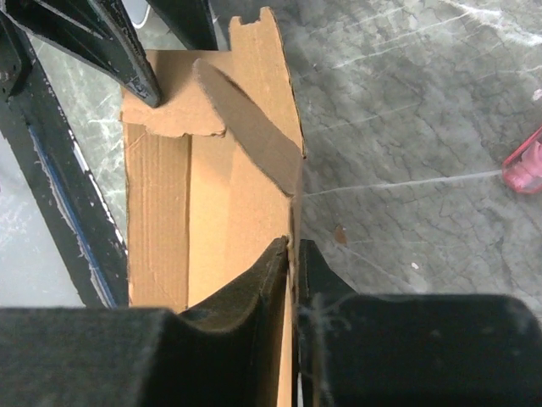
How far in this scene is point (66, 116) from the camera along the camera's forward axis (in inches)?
15.70

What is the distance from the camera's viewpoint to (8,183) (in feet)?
1.642

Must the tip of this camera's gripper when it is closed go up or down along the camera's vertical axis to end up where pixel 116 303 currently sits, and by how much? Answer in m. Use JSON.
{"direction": "down", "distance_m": 0.087}

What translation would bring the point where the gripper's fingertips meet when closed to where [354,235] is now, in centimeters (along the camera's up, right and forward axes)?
(-0.2, 4.3, 7.8)

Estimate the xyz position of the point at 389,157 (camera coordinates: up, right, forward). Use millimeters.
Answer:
(27, 69, 206)

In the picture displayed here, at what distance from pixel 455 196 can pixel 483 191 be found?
0.046 feet

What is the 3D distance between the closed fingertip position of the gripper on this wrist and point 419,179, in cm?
9.3

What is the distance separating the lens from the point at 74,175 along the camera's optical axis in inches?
16.06

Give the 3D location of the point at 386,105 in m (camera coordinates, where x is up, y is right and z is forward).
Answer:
(0.055, 0.066, 0.202)

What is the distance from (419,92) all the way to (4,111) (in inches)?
19.05

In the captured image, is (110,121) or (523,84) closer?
(523,84)

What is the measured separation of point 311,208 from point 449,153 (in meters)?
0.093

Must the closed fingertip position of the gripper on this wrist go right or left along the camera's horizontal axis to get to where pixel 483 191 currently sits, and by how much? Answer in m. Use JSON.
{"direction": "right", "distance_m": 0.100}

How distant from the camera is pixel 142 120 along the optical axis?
21.9 cm

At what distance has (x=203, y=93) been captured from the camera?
0.684 ft

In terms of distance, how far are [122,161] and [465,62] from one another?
29.9 centimetres

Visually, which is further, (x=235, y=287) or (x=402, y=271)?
(x=402, y=271)

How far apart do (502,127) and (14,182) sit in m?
0.536

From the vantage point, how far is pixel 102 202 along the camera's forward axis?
38.6 cm

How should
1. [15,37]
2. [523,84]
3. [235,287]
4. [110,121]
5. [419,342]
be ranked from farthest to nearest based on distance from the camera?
1. [15,37]
2. [110,121]
3. [523,84]
4. [235,287]
5. [419,342]

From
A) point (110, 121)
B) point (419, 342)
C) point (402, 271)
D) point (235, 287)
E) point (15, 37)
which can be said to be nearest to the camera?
point (419, 342)

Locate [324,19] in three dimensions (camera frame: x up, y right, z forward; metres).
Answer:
(0.109, 0.032, 0.215)

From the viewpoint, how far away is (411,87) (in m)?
0.192

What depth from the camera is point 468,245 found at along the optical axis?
18.8cm

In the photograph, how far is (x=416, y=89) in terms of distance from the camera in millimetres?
191

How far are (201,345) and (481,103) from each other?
185 millimetres

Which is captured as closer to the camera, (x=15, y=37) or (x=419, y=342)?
(x=419, y=342)
